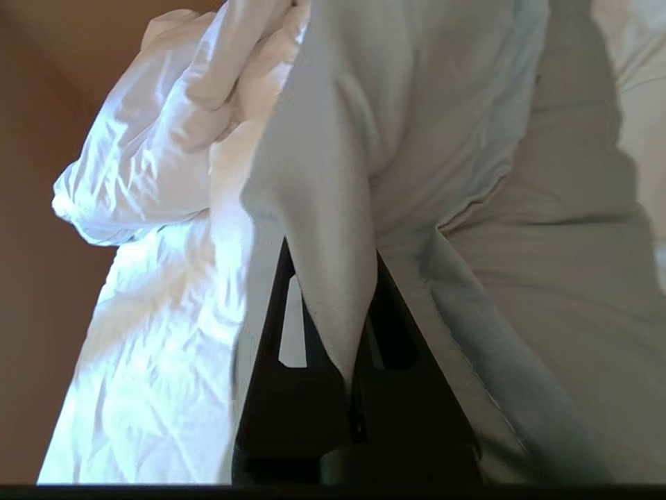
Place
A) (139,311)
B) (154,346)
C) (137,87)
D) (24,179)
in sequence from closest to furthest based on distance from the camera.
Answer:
1. (154,346)
2. (139,311)
3. (137,87)
4. (24,179)

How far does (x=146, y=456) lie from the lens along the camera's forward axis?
0.734 meters

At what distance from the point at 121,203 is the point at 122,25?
4.899 ft

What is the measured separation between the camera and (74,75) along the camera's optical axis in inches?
85.76

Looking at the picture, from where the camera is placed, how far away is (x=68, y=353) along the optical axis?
1766 mm

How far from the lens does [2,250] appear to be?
1.650 metres

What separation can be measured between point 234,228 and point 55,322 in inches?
56.67

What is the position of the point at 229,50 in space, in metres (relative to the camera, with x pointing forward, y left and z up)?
(0.997, 0.239, 0.455)

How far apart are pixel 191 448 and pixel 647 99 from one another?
0.784m

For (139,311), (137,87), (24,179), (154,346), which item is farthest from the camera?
(24,179)

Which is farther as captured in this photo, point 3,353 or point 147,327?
point 3,353

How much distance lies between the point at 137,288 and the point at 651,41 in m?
1.015

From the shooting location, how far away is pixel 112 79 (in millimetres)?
2196

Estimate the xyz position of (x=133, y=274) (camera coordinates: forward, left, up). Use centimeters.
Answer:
(106.9, 49.8, -6.1)

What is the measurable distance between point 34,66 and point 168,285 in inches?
70.54

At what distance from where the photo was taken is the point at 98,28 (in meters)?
2.001

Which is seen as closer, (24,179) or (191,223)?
(191,223)

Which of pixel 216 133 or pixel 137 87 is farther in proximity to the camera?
pixel 137 87

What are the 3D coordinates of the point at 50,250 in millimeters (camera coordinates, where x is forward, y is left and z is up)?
(1837, 1235, -1)

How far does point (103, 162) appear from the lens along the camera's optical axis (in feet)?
3.239

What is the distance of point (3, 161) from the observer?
1757 millimetres

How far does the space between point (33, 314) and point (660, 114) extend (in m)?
1.994

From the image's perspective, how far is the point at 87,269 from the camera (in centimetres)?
197.6
